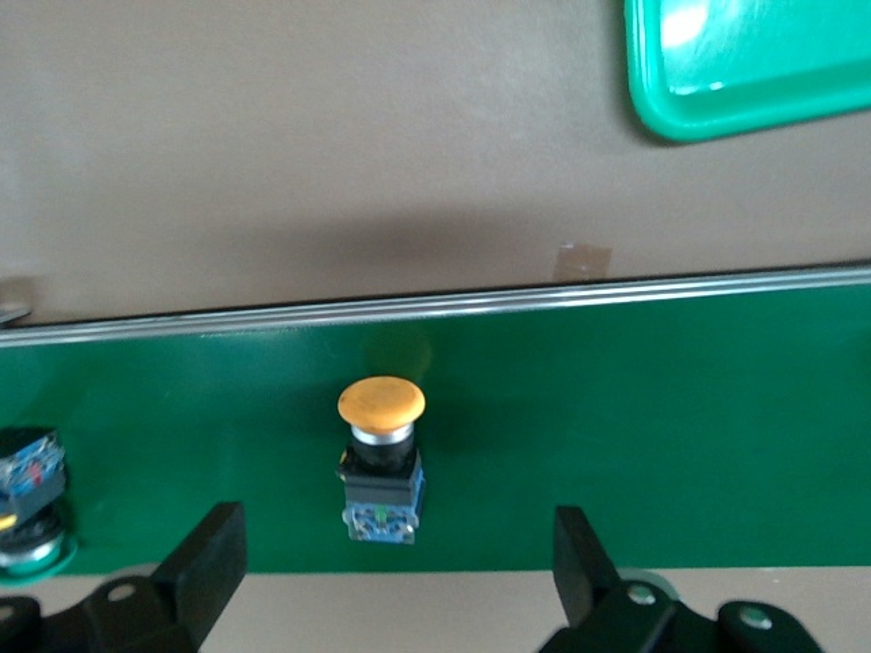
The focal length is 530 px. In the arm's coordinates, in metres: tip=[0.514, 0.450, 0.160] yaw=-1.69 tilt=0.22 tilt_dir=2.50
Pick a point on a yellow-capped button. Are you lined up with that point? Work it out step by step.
Yellow-capped button: pixel (379, 404)
Spot straight below the gripper: (435, 393)
Gap right in the picture ≈ -0.024 m
Gap up in the picture ≈ 0.001 m
Picture right, in the arm's axes = (cos(yaw), sin(yaw)) = (cos(-1.69), sin(-1.69)) = (-0.119, -0.993)
Picture up, in the arm's axes = (-sin(yaw), cos(yaw)) = (0.993, -0.119)
Move = gap right * picture right + gap up * picture up = -0.024 * (-0.119, -0.993) + 0.001 * (0.993, -0.119) = (0.004, 0.024) m
Target = tip + move = (0.514, 0.450) + (0.004, 0.024) = (0.518, 0.474) m
Length of the move = sqrt(0.004^2 + 0.024^2) = 0.024 m
Lined up (within 0.02 m)? 0.024 >= 0.02, so no
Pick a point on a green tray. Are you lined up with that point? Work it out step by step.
Green tray: pixel (717, 67)
Spot straight below the gripper: (435, 393)
Gap right in the picture ≈ 0.135 m
Gap up in the picture ≈ 0.151 m
Picture right, in the arm's axes = (cos(yaw), sin(yaw)) = (cos(-1.69), sin(-1.69)) = (-0.119, -0.993)
Picture up, in the arm's axes = (-sin(yaw), cos(yaw)) = (0.993, -0.119)
Move = gap right * picture right + gap up * picture up = 0.135 * (-0.119, -0.993) + 0.151 * (0.993, -0.119) = (0.134, -0.152) m
Target = tip + move = (0.514, 0.450) + (0.134, -0.152) = (0.648, 0.298) m
Length of the move = sqrt(0.134^2 + (-0.152)^2) = 0.203 m
Lined up (within 0.02 m)? 0.203 >= 0.02, so no
